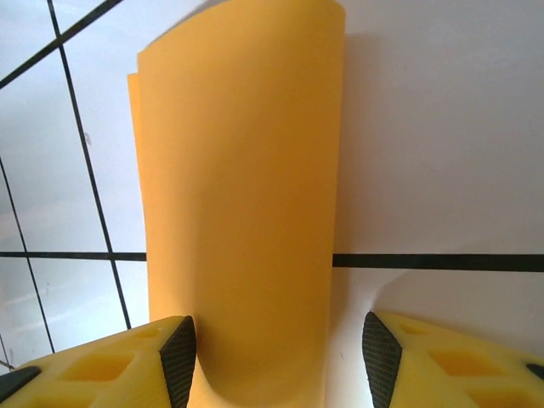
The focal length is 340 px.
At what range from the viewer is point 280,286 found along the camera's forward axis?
0.307ft

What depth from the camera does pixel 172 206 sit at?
0.359 feet

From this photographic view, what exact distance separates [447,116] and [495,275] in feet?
0.124

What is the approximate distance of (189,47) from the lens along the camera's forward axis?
0.094 meters

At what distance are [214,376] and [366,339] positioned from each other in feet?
0.170

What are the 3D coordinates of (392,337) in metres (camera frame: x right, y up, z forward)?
(0.027, -0.028, 0.073)

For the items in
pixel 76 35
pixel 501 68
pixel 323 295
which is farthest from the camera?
pixel 76 35

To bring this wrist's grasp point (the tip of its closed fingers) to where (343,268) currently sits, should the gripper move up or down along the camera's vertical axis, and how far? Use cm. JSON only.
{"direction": "up", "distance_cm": 1.7}

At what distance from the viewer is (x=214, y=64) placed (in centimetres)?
9.0

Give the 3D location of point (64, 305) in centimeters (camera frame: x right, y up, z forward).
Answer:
(-12.6, -5.9, 20.2)

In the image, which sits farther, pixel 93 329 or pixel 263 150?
pixel 93 329

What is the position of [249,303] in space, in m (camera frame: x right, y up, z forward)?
(-0.006, -0.028, 0.097)

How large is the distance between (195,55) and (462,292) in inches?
3.66

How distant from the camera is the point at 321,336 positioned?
0.324ft

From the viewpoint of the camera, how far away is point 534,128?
6.7cm

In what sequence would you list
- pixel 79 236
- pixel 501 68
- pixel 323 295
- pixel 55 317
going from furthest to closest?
pixel 55 317 → pixel 79 236 → pixel 323 295 → pixel 501 68

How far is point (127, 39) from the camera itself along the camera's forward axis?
0.124 meters

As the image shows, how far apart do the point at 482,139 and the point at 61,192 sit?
18.7 cm

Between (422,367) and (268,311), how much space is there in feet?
0.146

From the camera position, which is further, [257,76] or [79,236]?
[79,236]

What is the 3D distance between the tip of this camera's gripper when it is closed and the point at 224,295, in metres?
0.020

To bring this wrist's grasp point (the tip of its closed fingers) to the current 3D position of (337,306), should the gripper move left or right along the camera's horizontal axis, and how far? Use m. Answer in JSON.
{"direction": "right", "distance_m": 0.018}

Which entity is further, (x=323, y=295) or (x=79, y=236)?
(x=79, y=236)

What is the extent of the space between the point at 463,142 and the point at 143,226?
0.121m

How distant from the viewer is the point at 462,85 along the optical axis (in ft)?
0.235

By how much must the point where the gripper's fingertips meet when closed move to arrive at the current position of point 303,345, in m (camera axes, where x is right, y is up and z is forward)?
(0.007, -0.006, 0.004)

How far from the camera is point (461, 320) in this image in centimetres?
8.2
